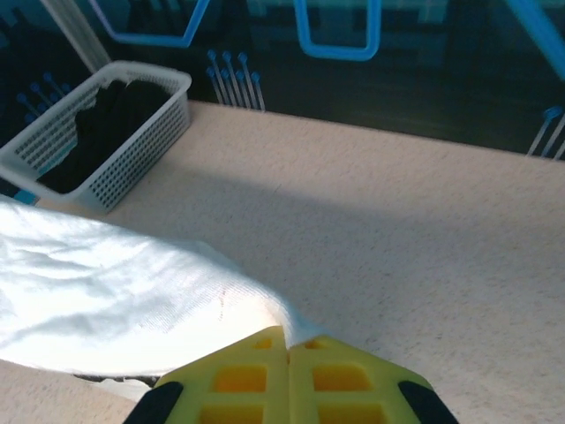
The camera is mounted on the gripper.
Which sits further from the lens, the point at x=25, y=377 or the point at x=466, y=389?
the point at x=25, y=377
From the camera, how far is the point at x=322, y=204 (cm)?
approximately 57.9 cm
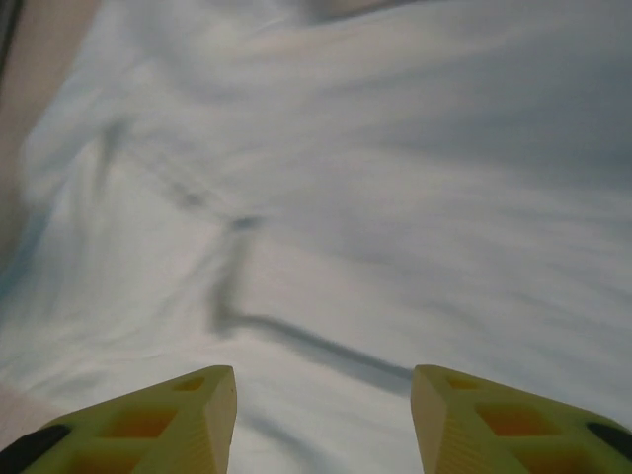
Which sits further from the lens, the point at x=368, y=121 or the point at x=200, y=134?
the point at x=200, y=134
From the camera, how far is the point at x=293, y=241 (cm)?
approximately 25.2 cm
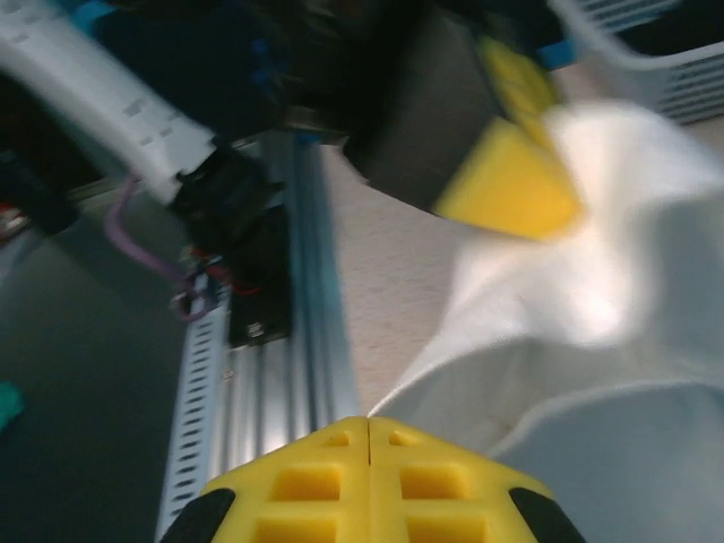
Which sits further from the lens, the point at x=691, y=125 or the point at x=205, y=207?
the point at x=691, y=125
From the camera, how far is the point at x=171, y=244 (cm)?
approximately 58.8 cm
